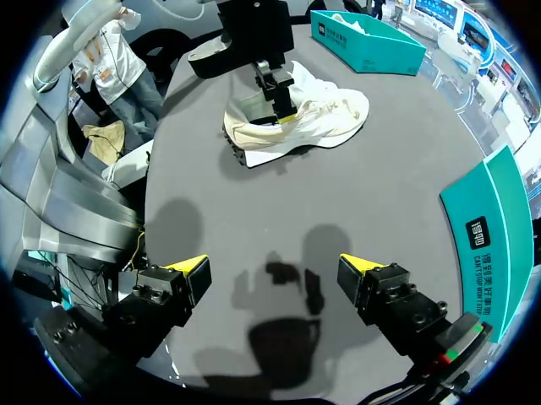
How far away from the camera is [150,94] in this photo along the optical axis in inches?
34.23

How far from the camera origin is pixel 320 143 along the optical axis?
311 millimetres

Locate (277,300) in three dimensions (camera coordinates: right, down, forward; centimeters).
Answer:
(0.5, 16.0, 23.5)

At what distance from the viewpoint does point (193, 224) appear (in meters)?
0.297

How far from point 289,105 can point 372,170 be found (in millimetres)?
194

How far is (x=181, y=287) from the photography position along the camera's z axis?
74 mm

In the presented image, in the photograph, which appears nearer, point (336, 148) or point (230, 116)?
point (230, 116)

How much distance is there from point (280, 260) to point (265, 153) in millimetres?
181

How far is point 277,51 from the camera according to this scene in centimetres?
14.6

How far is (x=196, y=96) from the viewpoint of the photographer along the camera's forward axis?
44.2cm

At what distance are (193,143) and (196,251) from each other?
0.775ft

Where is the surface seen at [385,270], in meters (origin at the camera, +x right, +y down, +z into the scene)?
(0.051, 0.035, 0.066)

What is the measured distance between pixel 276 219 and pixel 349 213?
118 mm

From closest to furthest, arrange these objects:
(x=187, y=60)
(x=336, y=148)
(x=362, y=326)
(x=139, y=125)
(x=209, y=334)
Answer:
1. (x=362, y=326)
2. (x=209, y=334)
3. (x=336, y=148)
4. (x=187, y=60)
5. (x=139, y=125)

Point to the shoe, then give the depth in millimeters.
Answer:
[330, 114], 273 millimeters

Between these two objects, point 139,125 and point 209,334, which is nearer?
point 209,334

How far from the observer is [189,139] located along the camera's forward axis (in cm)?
37.6

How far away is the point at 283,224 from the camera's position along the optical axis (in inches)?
10.96
